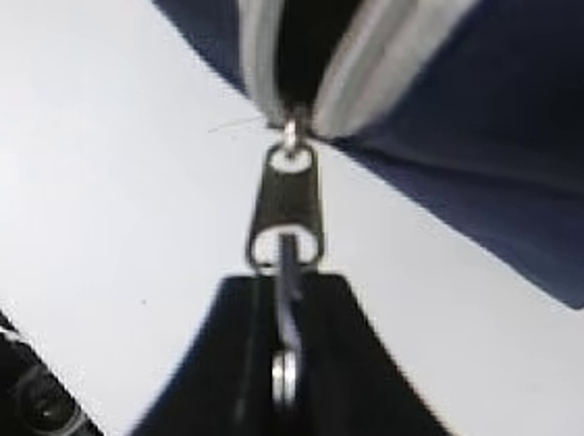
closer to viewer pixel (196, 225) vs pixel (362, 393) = Pixel (362, 393).
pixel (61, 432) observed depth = 0.829 m.
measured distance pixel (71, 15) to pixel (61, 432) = 0.616 m.
